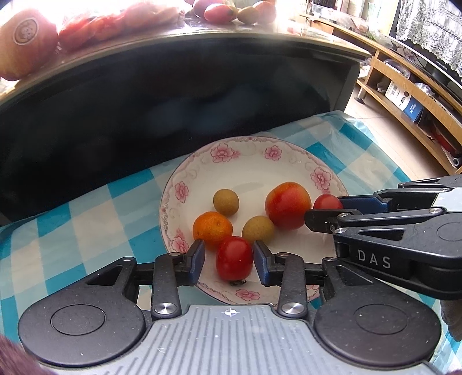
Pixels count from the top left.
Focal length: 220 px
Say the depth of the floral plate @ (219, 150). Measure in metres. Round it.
~0.23 metres
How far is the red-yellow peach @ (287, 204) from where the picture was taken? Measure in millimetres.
~181 millimetres
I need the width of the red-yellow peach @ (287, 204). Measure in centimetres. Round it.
~4 centimetres
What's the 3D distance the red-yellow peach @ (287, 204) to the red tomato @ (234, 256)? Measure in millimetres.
~63 millimetres
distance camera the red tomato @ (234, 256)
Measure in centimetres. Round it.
~16 centimetres
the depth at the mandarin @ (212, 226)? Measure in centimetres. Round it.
~17 centimetres
